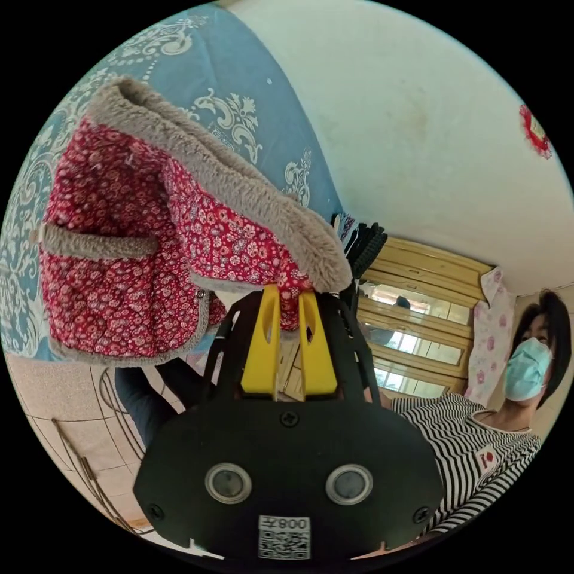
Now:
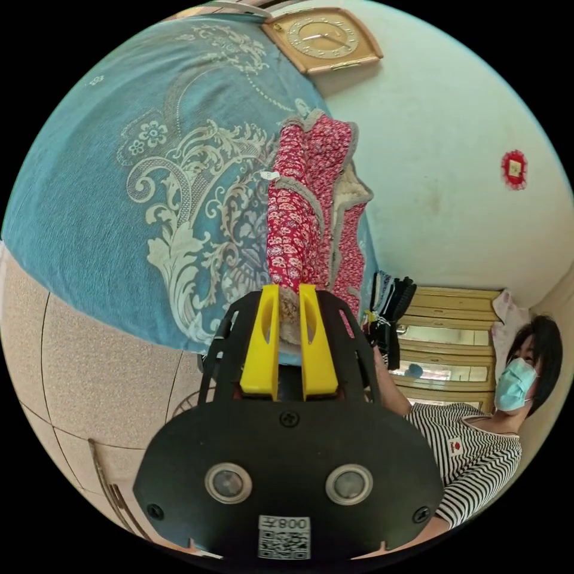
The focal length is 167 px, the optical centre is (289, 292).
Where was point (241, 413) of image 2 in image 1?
on the gripper
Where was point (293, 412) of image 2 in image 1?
on the gripper
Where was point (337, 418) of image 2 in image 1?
on the gripper
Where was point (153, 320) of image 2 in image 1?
out of view
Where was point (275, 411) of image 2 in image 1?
on the gripper
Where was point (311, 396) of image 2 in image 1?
on the gripper
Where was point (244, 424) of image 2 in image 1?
on the gripper
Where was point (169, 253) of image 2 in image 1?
out of view
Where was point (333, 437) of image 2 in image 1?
on the gripper
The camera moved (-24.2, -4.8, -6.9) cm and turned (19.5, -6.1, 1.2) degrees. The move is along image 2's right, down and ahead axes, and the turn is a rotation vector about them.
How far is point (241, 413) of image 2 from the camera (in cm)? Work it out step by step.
Match in image 1: it moves with the camera, so can't triangulate
Depth by eye ≈ 4.8 cm
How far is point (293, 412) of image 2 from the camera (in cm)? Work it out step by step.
Match in image 1: it moves with the camera, so can't triangulate
Depth by eye ≈ 4.9 cm
